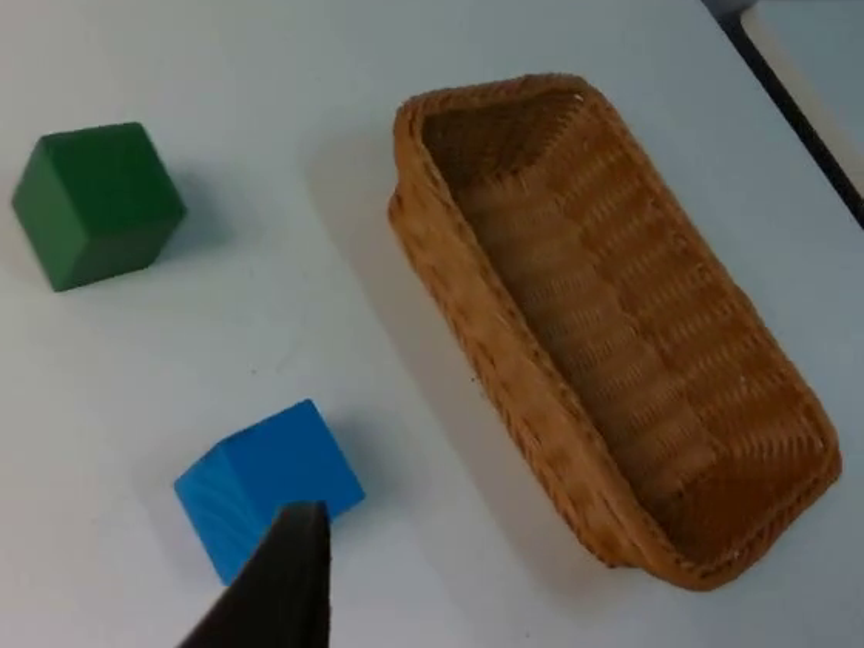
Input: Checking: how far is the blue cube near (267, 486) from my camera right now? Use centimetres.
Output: Around 37.0 cm.
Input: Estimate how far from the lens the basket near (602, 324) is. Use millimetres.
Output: Around 603 mm.
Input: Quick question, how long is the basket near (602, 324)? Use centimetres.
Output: Around 29.8 cm.
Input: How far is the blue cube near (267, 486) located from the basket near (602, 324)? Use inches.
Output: Around 12.0 in.
